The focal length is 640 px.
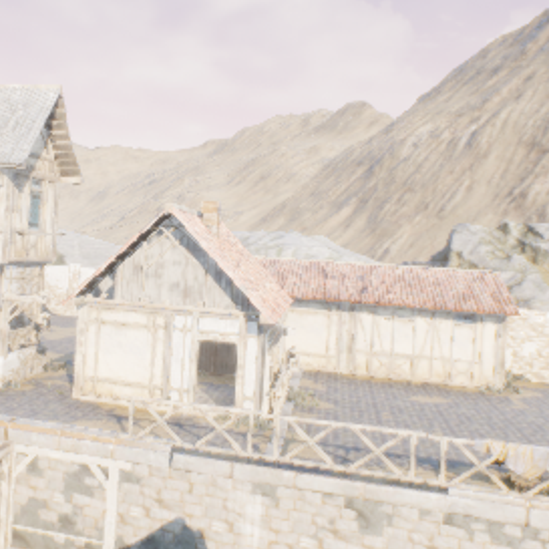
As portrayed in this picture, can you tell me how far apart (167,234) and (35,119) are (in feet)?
19.8

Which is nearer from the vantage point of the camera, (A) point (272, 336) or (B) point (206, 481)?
(B) point (206, 481)

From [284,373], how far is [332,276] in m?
9.36

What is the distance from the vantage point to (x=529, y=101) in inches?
2938

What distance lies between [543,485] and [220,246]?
1010 centimetres

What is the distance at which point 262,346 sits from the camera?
18.7m

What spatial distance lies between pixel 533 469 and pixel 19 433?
38.1ft

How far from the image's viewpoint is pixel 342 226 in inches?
2976

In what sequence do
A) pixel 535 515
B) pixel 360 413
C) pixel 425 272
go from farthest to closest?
pixel 425 272 → pixel 360 413 → pixel 535 515

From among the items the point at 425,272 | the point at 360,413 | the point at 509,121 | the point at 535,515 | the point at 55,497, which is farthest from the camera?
the point at 509,121

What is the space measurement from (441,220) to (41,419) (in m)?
53.8

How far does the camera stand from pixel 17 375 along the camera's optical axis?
20380 mm

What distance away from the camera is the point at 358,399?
23233mm

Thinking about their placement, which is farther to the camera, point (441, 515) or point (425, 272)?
point (425, 272)

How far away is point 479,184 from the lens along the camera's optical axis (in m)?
67.2

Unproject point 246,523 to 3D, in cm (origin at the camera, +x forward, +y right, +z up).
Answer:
(1525, -78, -567)

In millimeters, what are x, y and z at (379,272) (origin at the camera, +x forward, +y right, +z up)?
(29516, 4266, 176)

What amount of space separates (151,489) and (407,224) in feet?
181

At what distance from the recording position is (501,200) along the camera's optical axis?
63.1 metres

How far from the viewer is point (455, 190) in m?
68.1

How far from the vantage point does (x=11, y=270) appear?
19.8 m

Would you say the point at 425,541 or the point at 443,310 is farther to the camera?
the point at 443,310

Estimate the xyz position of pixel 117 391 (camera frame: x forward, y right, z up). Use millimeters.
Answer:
(19075, -4806, -3495)
